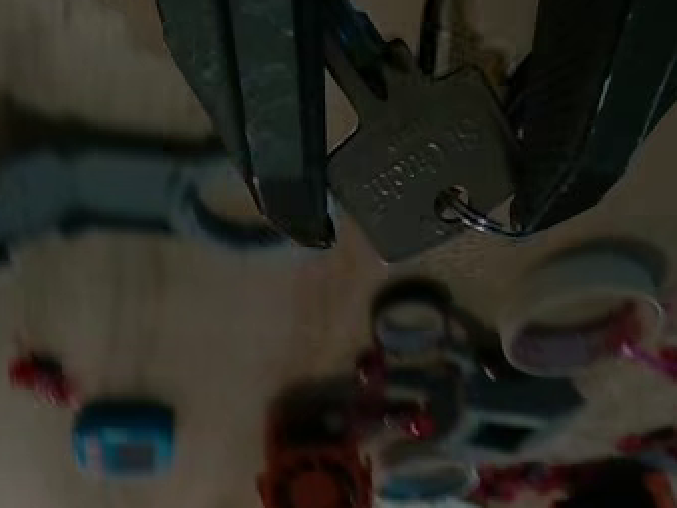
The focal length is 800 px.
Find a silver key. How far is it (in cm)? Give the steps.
Location: (428, 139)
Opposite edges: (420, 73), (420, 251)
Span in pixels = 251 - 73 = 178 px
True span ≈ 2.3 cm
Depth = focal length × true span / span in pixels = 800 × 2.3 / 178 = 10.3 cm
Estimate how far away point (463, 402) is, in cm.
42.8
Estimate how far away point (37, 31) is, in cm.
25.4
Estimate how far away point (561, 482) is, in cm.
62.3
